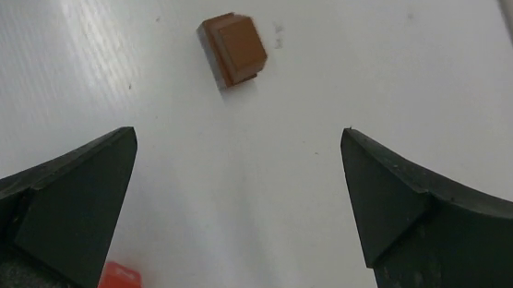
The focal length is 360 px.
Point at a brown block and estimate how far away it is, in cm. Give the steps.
Position in the image: (235, 51)
Endpoints: (222, 16), (246, 79)
Apparent span = √((246 − 222)² + (79 − 16)²) = 67 px
True span ≈ 5.6 cm
Depth = focal length × true span / apparent span = 360 × 5.6 / 67 = 30.1 cm
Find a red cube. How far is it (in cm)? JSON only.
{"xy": [120, 284], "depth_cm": 26.2}
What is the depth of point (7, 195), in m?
0.078
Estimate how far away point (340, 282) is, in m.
0.352
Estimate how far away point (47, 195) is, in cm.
8.6
